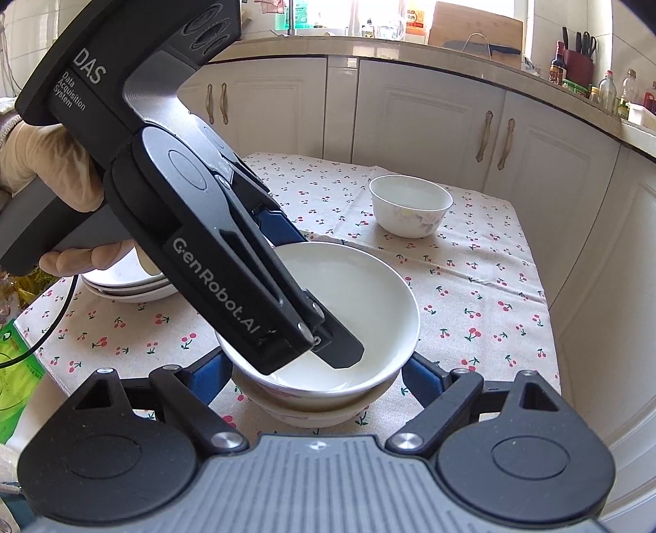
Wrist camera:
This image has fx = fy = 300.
From the viewpoint of this shot, is the point at (x=447, y=182) under 100 cm away? (yes/no)
yes
From the viewpoint of this shot, is the point at (x=376, y=207) under 60 cm away? (yes/no)
yes
From the viewpoint of this shot, is the point at (x=354, y=139) under 33 cm away? (yes/no)
no
